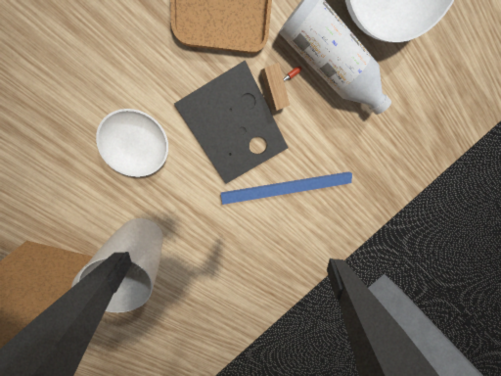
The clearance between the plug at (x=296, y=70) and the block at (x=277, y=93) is 0.006 metres.
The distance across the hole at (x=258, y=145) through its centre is 0.032 metres.
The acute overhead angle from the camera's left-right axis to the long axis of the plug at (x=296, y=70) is 34 degrees.
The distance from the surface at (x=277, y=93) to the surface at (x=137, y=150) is 0.246 metres.
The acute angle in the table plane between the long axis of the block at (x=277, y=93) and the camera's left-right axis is 71 degrees.
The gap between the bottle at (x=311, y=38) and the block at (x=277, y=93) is 0.030 metres.
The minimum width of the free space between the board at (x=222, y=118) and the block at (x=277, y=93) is 0.006 metres.
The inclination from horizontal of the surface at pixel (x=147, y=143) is 0 degrees.
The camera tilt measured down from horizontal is 68 degrees.
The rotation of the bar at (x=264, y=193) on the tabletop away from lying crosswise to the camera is 7 degrees.
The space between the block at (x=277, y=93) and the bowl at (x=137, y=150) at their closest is 0.177 metres.
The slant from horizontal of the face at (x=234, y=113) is 2 degrees.
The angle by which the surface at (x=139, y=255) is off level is 89 degrees.
